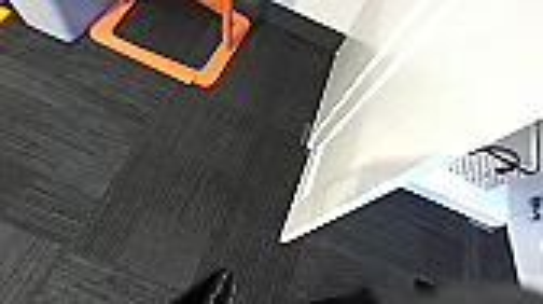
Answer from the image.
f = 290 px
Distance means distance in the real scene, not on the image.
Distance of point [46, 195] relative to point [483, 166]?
1.361 m
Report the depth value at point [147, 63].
1.038 m
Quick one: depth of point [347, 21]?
1.173 m
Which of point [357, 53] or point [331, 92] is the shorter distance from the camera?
Point [357, 53]
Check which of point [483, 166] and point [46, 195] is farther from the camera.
Point [483, 166]
